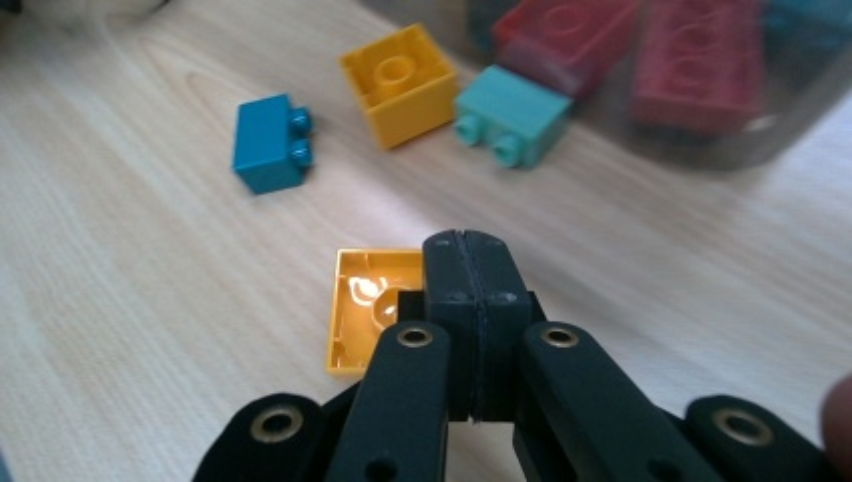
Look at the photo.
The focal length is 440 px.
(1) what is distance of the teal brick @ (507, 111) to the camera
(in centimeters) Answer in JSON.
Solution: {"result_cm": 13.8}
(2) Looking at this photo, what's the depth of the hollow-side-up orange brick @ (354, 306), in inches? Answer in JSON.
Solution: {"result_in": 4.2}
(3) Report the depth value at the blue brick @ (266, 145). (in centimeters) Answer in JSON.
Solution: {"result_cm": 14.8}
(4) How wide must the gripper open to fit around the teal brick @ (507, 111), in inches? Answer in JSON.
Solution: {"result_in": 1.4}
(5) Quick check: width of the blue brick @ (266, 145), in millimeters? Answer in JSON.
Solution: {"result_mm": 26}
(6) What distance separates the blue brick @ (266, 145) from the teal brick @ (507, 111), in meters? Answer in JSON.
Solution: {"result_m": 0.081}
